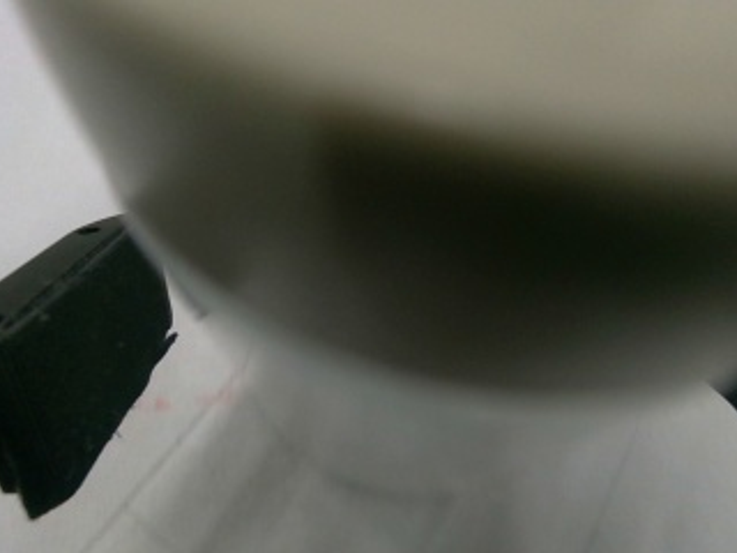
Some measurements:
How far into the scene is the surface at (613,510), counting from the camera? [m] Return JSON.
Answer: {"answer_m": 0.12}
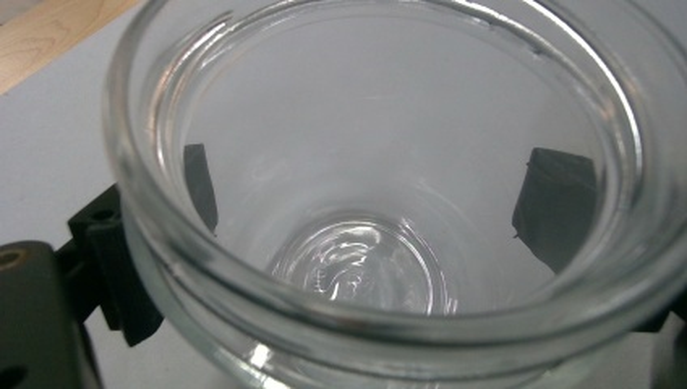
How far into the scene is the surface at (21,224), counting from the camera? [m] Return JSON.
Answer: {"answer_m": 0.16}
